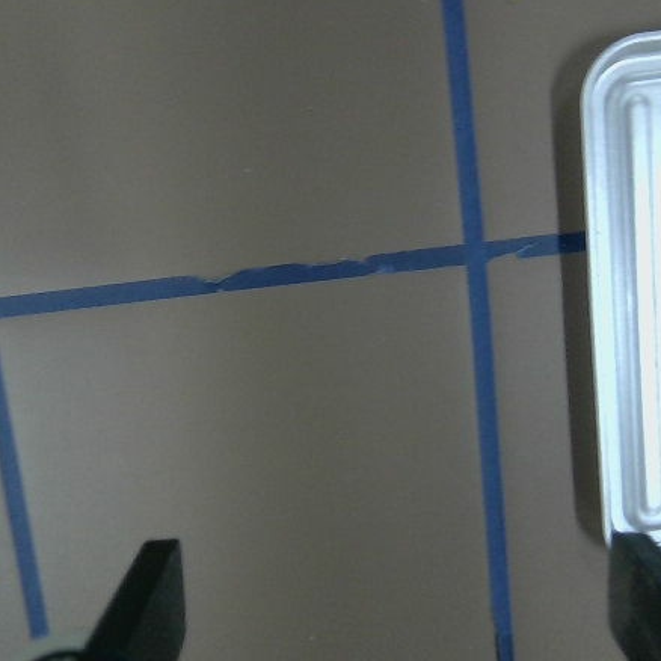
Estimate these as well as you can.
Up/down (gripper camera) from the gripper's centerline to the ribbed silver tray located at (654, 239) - up
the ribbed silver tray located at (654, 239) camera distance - 335 mm
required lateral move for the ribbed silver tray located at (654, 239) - right
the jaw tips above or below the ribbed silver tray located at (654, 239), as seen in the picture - below
